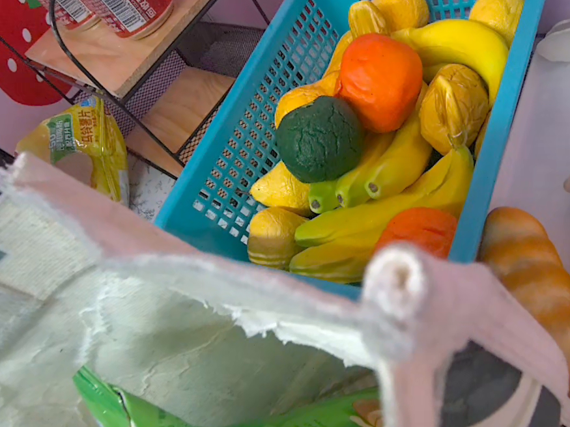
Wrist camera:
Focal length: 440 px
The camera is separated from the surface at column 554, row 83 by 352 millimetres.
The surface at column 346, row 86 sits 353 millimetres from the camera.
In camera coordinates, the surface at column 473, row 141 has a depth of 311 millimetres.
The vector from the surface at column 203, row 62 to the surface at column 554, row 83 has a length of 526 millimetres.
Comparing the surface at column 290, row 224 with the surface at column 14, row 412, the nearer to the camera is the surface at column 14, row 412.
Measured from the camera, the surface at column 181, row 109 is 667 millimetres away.
